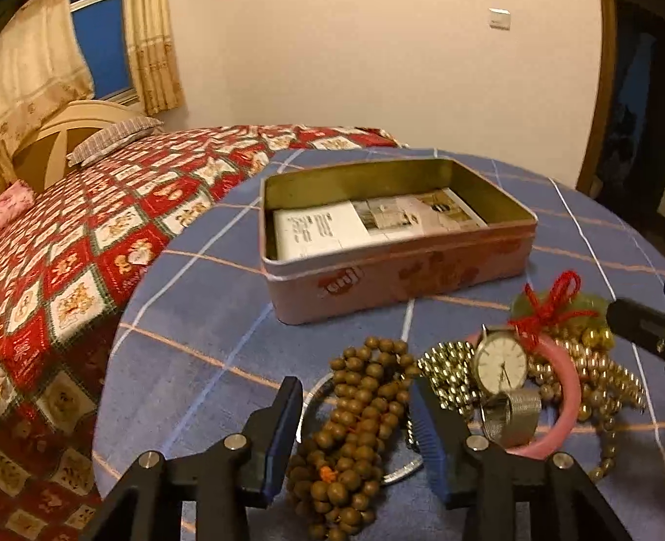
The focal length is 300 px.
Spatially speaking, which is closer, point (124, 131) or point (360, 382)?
point (360, 382)

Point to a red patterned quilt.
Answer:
(82, 263)

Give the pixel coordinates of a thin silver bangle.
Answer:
(400, 473)

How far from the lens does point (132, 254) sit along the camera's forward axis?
292 mm

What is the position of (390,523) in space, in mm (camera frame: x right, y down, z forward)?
(22, 99, 86)

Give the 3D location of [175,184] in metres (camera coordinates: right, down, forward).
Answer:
(-0.243, -0.139, 0.408)

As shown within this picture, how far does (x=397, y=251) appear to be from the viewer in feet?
0.555

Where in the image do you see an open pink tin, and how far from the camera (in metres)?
(400,272), 0.177 metres

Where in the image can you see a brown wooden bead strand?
[355, 429]

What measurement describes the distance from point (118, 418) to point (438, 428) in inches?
6.49

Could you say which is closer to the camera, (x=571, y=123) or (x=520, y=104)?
(x=571, y=123)

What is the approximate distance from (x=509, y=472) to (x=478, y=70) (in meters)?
1.428

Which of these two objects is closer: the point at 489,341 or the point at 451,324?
the point at 489,341

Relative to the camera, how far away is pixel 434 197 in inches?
12.07

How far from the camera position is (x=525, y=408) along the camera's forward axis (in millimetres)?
94

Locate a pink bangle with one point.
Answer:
(569, 390)

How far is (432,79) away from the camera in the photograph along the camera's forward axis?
1137 mm

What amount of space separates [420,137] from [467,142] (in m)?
0.243

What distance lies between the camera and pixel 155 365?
15.4 cm

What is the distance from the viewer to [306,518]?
8.7cm

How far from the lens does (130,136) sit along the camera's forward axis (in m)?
1.343

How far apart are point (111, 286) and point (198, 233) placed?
12.1 cm

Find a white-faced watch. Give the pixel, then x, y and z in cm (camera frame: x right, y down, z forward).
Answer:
(499,366), at (7.9, 4.4, 12.2)
